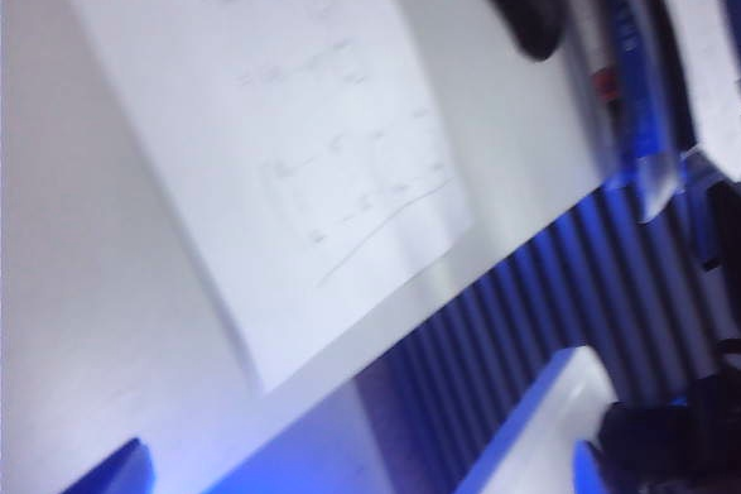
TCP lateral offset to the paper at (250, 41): Left: 7.6 cm.
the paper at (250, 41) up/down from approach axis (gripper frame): Up: 1.7 cm.
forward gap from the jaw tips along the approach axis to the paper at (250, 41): 23.2 cm.
